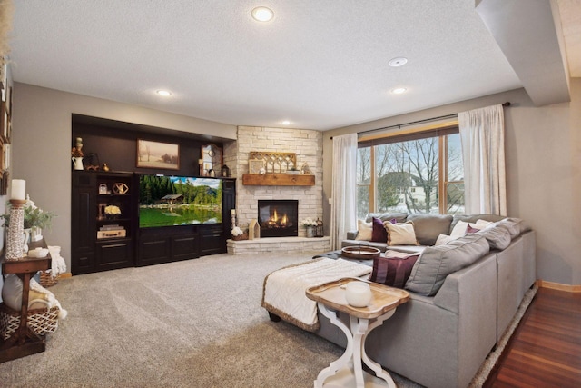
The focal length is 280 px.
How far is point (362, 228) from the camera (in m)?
4.59
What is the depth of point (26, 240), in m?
2.46
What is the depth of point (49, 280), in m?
3.47
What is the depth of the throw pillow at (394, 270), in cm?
188.6
